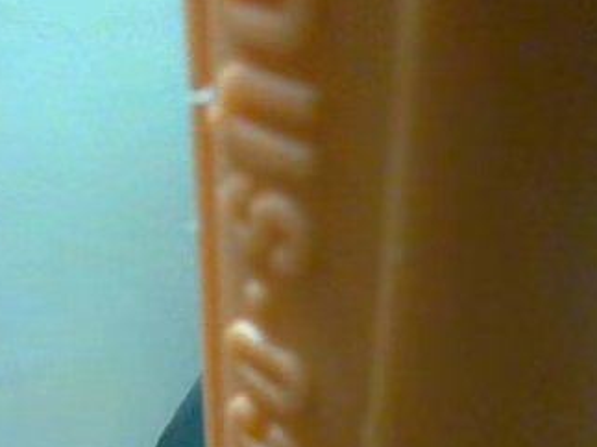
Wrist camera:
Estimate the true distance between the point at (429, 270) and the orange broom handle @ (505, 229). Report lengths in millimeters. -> It's about 6mm.
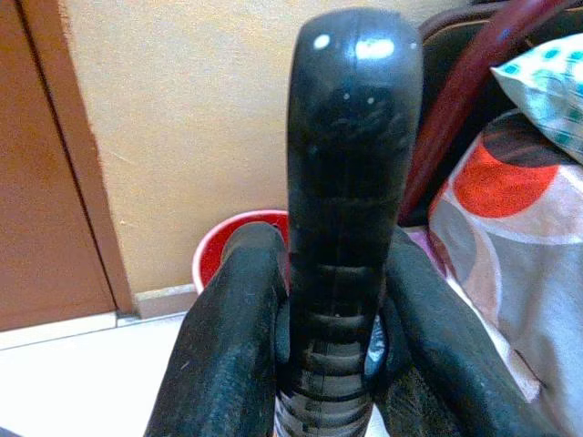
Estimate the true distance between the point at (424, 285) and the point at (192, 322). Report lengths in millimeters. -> It's about 42mm.
